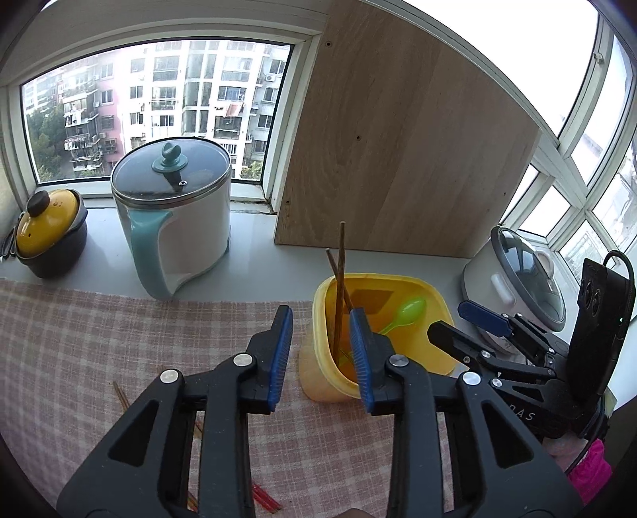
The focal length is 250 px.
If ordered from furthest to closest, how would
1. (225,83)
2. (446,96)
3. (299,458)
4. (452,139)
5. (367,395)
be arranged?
(452,139) > (225,83) > (446,96) > (299,458) > (367,395)

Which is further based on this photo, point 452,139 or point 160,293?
point 452,139

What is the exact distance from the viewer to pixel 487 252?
40.3 centimetres

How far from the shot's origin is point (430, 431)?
4.4 centimetres

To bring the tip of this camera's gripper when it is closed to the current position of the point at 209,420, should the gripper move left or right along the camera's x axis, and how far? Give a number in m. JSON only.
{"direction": "left", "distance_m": 0.028}

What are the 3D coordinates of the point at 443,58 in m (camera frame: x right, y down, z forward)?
(0.188, -0.294, 0.251)

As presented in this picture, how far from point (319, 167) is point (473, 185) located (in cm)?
32.9

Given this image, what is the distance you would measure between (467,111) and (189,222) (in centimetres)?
45.9

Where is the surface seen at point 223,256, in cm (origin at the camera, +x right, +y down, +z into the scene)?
(-15.3, 0.8, 37.1)

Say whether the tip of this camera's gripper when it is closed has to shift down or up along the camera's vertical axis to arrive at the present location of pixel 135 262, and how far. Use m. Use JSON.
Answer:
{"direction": "up", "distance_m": 0.023}

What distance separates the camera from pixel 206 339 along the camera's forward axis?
275 millimetres

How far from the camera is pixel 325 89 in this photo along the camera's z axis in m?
0.272

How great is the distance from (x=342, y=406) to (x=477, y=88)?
53.5 cm

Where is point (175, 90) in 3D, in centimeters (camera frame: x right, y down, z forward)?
(-24.7, -27.5, 29.8)

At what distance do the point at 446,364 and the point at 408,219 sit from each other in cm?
30.4

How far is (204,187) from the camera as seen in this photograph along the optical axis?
0.789 ft

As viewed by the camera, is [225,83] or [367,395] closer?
[367,395]

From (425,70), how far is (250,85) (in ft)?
0.926

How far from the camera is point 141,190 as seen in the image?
21.2 cm

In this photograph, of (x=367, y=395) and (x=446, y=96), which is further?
(x=446, y=96)

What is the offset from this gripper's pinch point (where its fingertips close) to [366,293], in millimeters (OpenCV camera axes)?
(50, 11, 127)

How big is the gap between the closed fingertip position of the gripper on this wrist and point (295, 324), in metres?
0.212

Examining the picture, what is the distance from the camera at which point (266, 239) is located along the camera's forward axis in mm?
424

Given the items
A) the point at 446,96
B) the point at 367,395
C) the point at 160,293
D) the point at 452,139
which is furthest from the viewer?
the point at 452,139

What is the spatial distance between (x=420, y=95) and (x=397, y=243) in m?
0.289

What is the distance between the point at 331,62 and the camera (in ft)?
0.812

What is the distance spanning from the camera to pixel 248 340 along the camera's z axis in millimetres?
293
